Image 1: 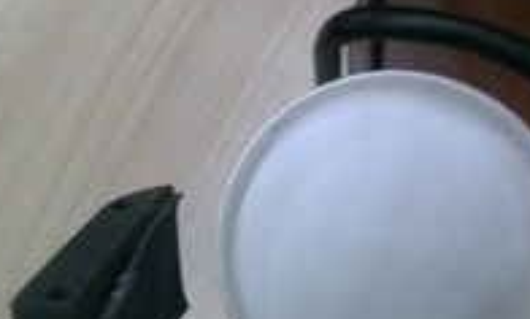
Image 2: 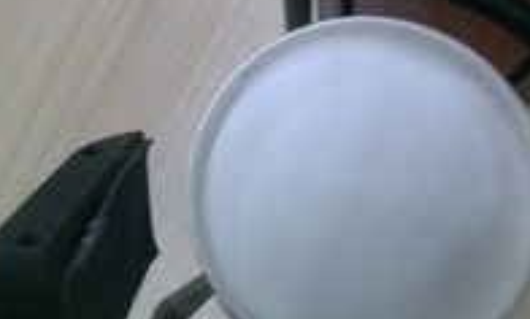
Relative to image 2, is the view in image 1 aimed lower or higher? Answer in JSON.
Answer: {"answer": "higher"}
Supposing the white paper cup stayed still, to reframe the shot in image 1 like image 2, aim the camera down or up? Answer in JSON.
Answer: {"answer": "down"}
